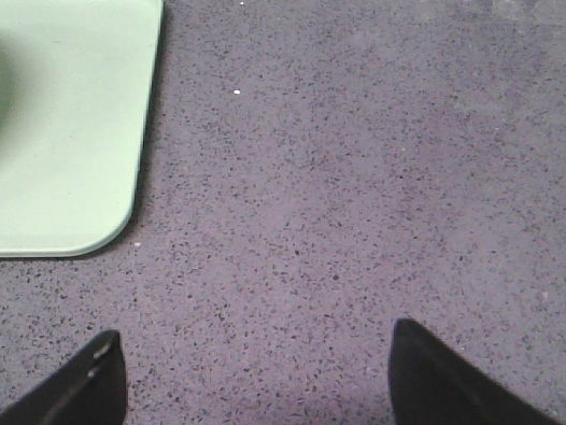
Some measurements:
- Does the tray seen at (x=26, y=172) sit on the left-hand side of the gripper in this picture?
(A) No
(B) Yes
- (B) Yes
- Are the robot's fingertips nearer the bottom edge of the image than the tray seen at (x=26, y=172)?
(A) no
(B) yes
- (B) yes
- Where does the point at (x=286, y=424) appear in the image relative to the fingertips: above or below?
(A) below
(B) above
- (A) below
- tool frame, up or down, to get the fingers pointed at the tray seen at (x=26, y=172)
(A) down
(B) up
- (A) down
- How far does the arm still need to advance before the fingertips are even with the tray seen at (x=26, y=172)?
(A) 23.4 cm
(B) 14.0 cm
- (A) 23.4 cm
